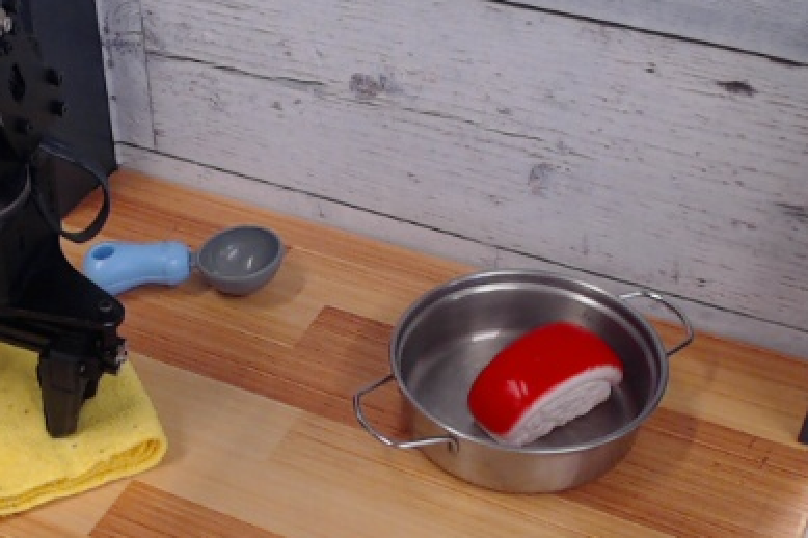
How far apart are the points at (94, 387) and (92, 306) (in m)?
0.059
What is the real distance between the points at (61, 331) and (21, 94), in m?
0.091
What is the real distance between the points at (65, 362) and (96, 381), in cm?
4.4
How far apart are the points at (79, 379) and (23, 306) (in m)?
0.034
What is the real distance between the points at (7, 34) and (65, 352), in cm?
12.3
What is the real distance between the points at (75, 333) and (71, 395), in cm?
2.5
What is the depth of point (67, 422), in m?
0.474
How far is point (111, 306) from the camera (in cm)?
43.8
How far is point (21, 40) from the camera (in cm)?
36.7
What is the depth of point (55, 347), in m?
0.445
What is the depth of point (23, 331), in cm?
45.3
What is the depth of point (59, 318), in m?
0.435
